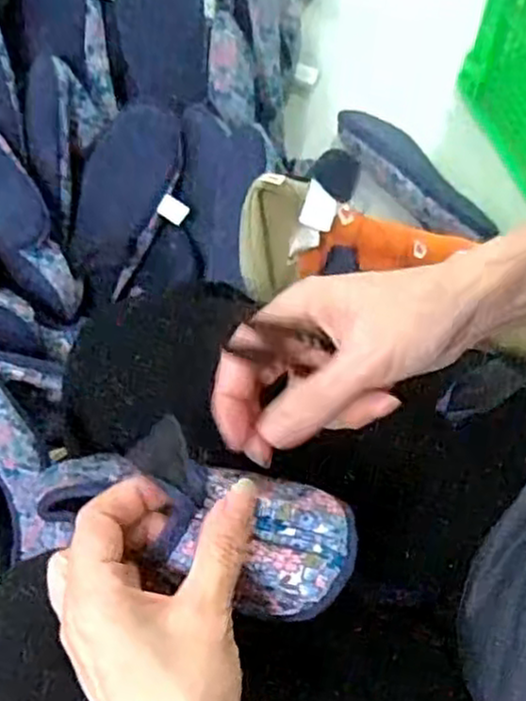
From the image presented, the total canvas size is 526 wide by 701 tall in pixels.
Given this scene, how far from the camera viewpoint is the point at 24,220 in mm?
857

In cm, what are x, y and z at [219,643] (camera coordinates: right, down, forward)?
(-1.7, 11.3, 26.1)

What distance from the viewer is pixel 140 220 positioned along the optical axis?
87.8 centimetres

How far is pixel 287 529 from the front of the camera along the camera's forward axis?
309 millimetres

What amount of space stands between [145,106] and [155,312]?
0.692 ft

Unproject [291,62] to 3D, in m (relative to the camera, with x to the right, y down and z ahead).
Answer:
(0.041, -0.333, 1.012)

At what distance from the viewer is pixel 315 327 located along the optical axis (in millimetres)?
338

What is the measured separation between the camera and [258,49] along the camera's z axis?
3.135ft

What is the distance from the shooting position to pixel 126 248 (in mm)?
891

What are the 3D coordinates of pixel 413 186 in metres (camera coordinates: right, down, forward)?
(0.185, -0.181, 0.939)

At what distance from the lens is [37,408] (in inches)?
28.33

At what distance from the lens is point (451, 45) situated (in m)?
1.189

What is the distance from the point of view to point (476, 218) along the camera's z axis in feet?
3.007

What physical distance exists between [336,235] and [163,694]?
0.340 meters
